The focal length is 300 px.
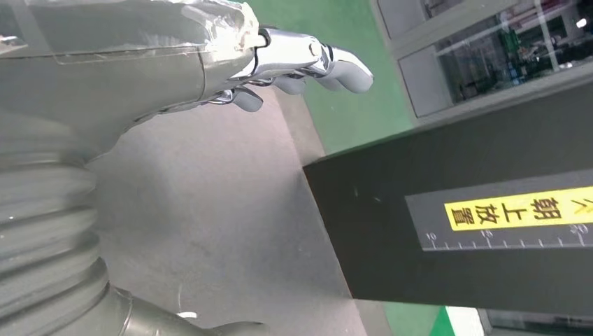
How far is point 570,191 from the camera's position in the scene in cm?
17.1

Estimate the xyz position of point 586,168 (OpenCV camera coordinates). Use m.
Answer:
(0.159, -0.001, 0.164)

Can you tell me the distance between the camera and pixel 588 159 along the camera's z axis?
0.533 feet

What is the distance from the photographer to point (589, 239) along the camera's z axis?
171mm

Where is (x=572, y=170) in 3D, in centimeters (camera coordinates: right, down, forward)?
(15.4, 0.0, 16.8)

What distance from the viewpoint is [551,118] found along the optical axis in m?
0.167

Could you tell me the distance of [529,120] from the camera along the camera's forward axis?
174 millimetres

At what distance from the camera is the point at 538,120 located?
171 mm

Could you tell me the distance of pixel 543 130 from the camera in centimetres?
17.1

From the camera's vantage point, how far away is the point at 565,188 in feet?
0.564

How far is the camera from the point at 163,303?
0.575 feet

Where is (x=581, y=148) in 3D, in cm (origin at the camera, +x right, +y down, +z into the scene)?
(15.5, -1.2, 16.3)
